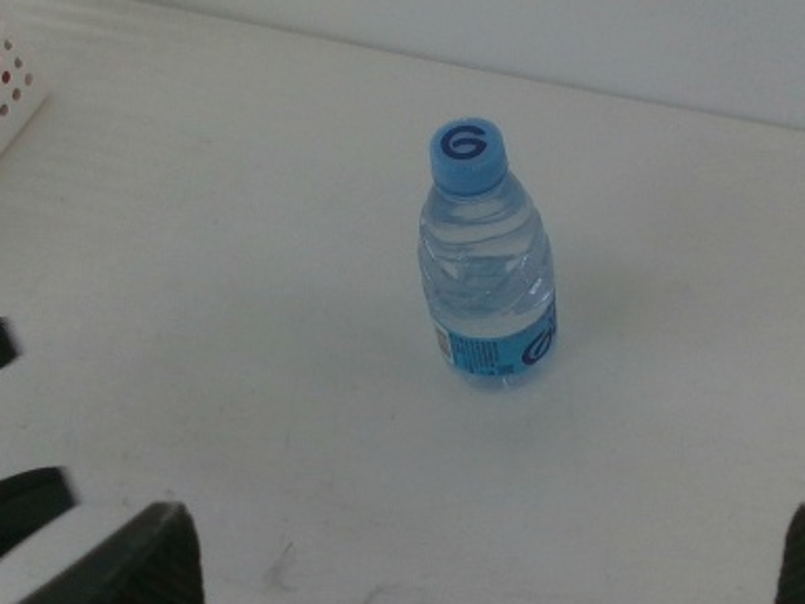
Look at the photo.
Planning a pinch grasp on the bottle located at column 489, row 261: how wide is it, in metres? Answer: 0.059 m
